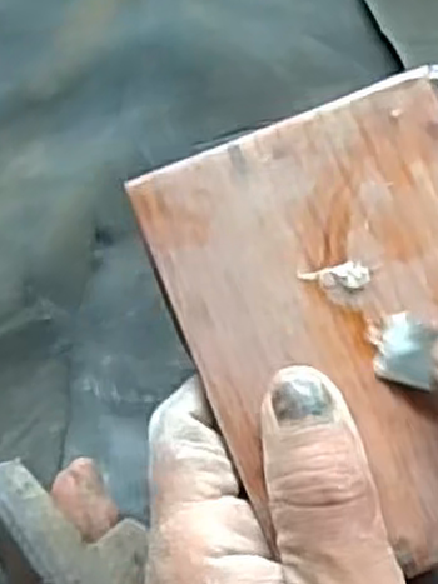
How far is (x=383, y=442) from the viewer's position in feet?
0.816

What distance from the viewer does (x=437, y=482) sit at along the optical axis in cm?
24.6

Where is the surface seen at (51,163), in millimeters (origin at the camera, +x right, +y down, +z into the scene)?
(-88, -68, 542)

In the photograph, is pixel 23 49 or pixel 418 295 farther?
pixel 23 49

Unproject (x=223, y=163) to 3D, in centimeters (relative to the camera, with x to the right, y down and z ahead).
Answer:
(0.1, -3.4, 26.8)

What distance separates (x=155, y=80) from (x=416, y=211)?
1.038 ft

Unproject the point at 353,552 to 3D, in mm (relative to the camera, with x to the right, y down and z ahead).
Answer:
(30, 59, 222)

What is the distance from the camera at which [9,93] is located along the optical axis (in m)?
0.559

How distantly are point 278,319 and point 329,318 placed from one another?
1.3 cm

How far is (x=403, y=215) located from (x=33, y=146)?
1.065ft

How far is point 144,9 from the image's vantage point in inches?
22.33

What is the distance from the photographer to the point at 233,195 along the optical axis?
0.266 m

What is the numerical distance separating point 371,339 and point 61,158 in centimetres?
32.3

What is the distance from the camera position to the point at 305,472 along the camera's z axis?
231 millimetres

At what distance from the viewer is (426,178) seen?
266 mm

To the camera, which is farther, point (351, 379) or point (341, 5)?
point (341, 5)

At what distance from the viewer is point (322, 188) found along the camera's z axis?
0.265 m

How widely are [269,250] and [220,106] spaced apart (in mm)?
296

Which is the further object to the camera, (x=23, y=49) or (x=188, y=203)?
(x=23, y=49)

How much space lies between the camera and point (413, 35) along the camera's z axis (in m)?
0.552

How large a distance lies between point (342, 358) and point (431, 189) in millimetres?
52
